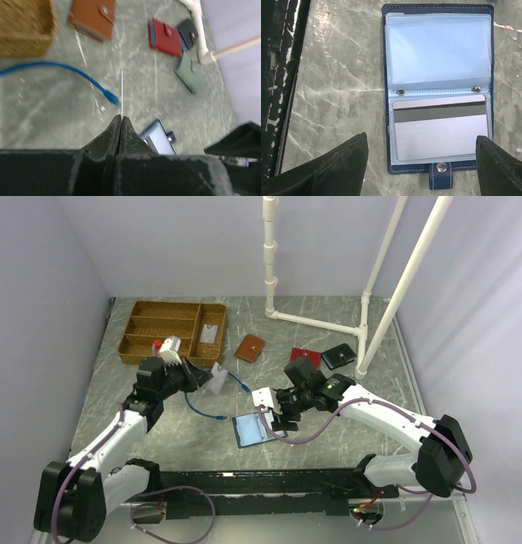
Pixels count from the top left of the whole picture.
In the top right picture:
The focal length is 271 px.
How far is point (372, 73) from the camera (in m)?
0.25
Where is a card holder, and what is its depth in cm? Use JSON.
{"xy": [439, 48], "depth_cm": 24.1}
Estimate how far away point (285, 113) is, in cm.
24.6
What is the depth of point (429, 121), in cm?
24.8
